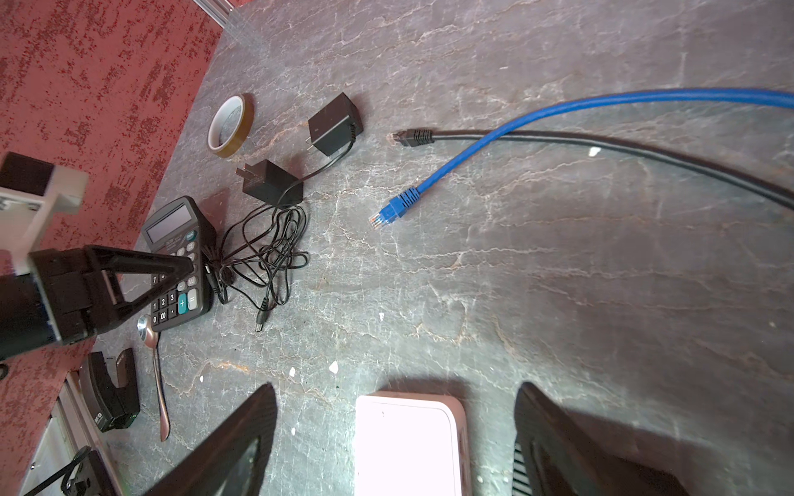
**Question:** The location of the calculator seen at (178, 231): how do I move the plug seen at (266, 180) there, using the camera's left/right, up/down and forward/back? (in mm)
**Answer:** 164 to the left, then 44 down, then 102 forward

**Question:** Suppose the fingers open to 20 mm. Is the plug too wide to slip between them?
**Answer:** Yes.

